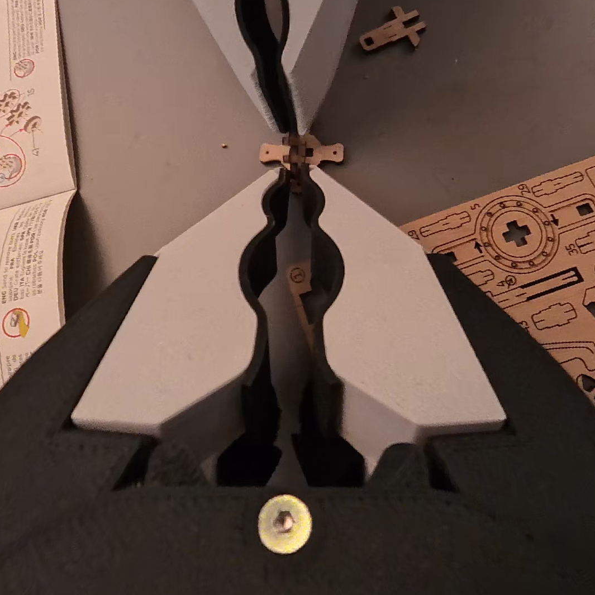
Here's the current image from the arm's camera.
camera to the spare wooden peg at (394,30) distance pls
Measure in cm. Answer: 14.8
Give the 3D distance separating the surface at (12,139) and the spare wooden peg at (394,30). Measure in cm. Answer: 15.0
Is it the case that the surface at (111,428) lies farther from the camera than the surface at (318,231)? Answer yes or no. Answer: no
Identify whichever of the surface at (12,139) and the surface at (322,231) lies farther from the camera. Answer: surface at (12,139)
